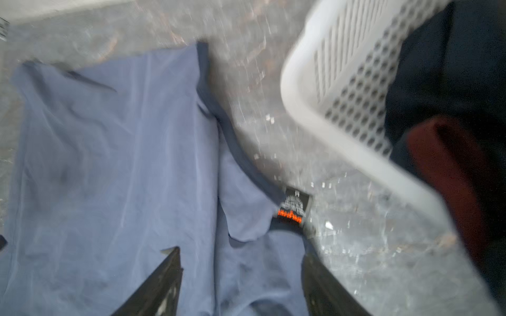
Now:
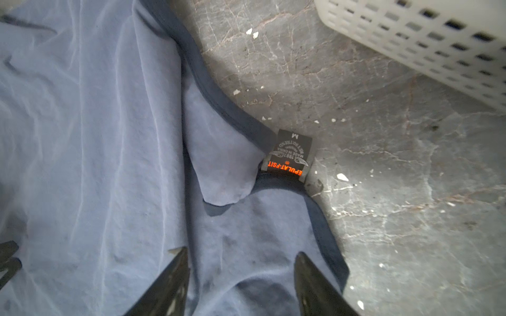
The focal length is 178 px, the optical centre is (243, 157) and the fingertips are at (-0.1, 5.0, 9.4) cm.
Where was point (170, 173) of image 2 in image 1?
[208, 214]
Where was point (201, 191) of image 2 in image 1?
[228, 227]
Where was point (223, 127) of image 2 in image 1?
[249, 185]
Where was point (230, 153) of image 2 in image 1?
[253, 204]
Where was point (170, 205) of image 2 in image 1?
[205, 238]
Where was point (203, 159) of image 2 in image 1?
[231, 204]
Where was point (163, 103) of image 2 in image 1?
[207, 165]
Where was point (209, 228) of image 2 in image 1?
[229, 256]
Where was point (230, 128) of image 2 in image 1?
[253, 186]
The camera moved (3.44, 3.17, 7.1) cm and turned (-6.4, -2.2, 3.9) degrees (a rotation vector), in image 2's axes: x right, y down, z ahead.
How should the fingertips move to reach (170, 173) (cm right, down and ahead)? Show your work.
Same point in image 1: (208, 214)
Lens distortion: small
Corrected for the turn = (208, 214) rotated by (6.4, 2.2, -3.9) degrees = (219, 194)
Disparity in x = 219 − 170 = 49 px
Pixels from centre = 219 − 243 = -24 px
Depth = (focal length × move right − pixels from centre × move ahead) / disparity = (178 × 3.44 − (-24) × 7.1) / 49 = (612.32 − (-170.4)) / 49 = 782.72 / 49 = 16.0 cm
Right of the camera = (x − centre x) × depth / focal length = (170 − 243) × 16.0 / 178 = -6.6 cm
Down from the camera = (y − centre y) × depth / focal length = (173 − 157) × 16.0 / 178 = 1.4 cm
Offset = (right, down, depth) − fingertips = (-6.6, 1.4, 16.0) − (-0.1, 5.0, 9.4) = (-6.5, -3.6, 6.6) cm
Would the fingertips close on that exact spot? no
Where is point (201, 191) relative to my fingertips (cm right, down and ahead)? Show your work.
Same point in image 1: (228, 227)
Lens distortion: small
Corrected for the turn = (228, 227) rotated by (6.4, 2.2, -3.9) degrees = (239, 205)
Disparity in x = 239 − 201 = 38 px
Pixels from centre = 239 − 243 = -4 px
Depth = (focal length × move right − pixels from centre × move ahead) / disparity = (178 × 3.44 − (-4) × 7.1) / 38 = (612.32 − (-28.4)) / 38 = 640.72 / 38 = 16.9 cm
Right of the camera ≈ -3.9 cm
Down from the camera ≈ 3.0 cm
Offset = (right, down, depth) − fingertips = (-3.9, 3.0, 16.9) − (-0.1, 5.0, 9.4) = (-3.8, -2.0, 7.5) cm
Would the fingertips close on that exact spot? no
